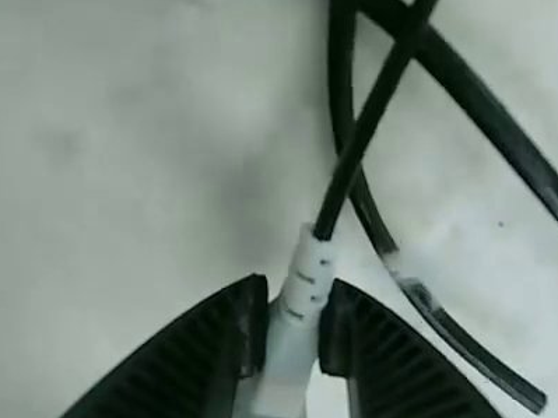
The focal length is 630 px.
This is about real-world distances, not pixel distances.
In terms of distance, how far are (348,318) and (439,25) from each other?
54mm

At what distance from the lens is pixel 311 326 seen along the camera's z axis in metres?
0.123

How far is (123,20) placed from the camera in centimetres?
11.6

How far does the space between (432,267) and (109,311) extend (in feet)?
0.254

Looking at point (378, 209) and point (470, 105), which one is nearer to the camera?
point (470, 105)

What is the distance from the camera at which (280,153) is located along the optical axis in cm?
12.5

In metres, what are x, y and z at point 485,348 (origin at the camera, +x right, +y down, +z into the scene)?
(0.048, 0.033, 0.144)

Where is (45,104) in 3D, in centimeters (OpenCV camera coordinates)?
(-4.5, -2.0, 12.7)

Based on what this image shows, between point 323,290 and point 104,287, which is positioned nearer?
point 323,290

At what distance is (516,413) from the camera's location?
0.506ft

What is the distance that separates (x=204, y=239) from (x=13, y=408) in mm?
86

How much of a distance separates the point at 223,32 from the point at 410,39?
3.4cm

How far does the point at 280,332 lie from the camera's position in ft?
0.405

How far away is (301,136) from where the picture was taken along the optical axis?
0.401ft

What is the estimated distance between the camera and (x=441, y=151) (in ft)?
0.391

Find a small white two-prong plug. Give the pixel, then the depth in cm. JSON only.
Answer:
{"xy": [280, 368], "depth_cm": 12.6}

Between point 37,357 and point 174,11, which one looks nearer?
point 174,11

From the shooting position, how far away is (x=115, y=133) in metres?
0.128
